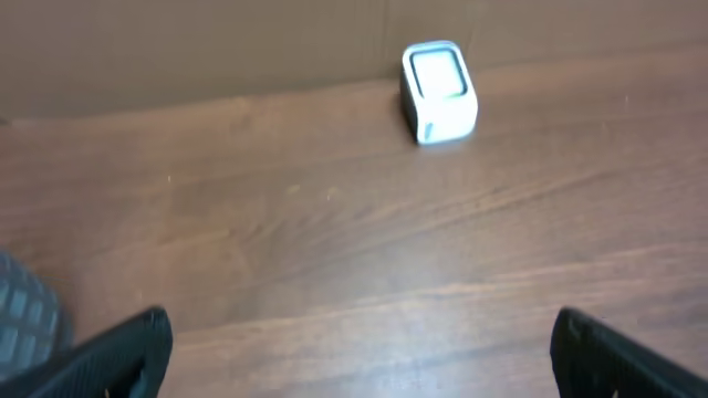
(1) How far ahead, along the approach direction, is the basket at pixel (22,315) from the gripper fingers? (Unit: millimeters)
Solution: 157 millimeters.
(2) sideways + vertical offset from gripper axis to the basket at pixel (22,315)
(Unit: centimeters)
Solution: Left: 28.3 centimeters / down: 14.9 centimeters.
